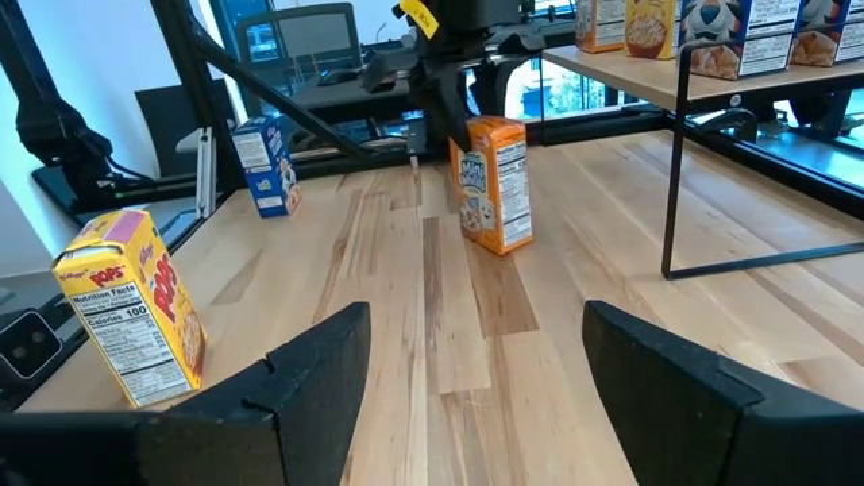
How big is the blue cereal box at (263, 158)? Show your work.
Actual size ≈ 12.8 cm
Endpoints: (254, 119), (278, 215)
Size in the image = sqrt((278 - 254)^2 + (215 - 119)^2) = 99 px
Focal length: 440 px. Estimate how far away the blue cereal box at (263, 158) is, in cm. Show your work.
Distance = focal length * actual size / size in the image = 440 * 12.8 / 99 = 56.9 cm
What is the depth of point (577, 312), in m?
0.345
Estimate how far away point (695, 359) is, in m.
0.073
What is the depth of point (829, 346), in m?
0.281
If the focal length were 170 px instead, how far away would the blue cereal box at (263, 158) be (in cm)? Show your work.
Distance = focal length * actual size / size in the image = 170 * 12.8 / 99 = 22.0 cm
